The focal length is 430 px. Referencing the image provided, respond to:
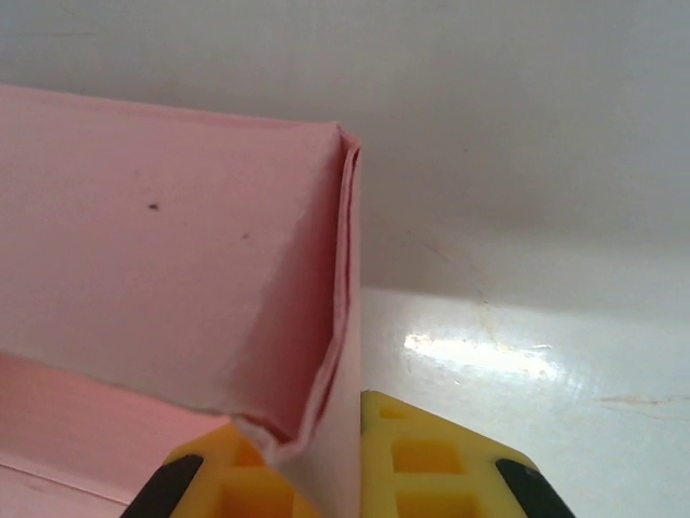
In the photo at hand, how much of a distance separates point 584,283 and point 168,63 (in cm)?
12.3

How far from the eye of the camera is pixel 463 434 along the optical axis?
0.071 meters

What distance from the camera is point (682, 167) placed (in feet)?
0.306

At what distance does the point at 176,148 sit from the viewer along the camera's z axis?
0.107m

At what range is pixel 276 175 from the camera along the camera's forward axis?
0.329 ft

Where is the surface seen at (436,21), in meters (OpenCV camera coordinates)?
(0.021, -0.054, 0.095)

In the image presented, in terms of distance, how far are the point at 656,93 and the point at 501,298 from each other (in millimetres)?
57

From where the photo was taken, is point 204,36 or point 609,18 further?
point 204,36

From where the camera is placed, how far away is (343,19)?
0.326ft

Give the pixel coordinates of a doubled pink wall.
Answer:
(323, 325)

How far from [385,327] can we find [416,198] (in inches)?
1.53

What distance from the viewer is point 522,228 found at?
10.6cm

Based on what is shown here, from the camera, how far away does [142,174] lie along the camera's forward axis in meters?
0.103

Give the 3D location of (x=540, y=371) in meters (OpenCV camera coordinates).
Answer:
(0.055, 0.031, 0.117)

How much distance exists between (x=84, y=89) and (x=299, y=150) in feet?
0.229

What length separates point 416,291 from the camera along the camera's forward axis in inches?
4.64

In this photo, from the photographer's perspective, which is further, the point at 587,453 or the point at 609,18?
the point at 587,453
